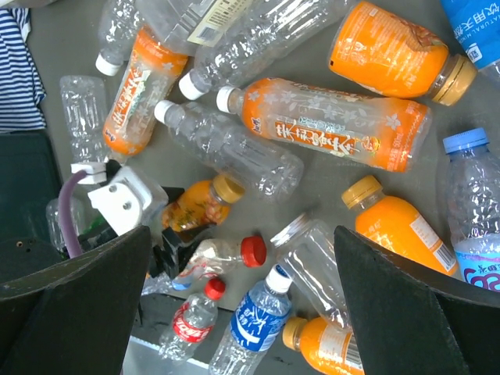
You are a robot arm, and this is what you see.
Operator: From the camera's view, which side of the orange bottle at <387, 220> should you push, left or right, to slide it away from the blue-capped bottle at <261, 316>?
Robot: Left
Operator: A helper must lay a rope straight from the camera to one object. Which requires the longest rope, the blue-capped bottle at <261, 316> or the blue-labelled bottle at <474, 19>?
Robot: The blue-capped bottle
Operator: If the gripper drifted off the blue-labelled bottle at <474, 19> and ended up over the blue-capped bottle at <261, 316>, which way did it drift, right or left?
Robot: Left
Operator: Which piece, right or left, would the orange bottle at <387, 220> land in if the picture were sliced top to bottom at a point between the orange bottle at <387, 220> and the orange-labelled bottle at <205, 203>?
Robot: Right
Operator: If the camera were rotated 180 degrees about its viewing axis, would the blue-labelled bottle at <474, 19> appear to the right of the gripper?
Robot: No
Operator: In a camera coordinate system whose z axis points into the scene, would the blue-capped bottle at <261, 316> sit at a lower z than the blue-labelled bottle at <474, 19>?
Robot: No
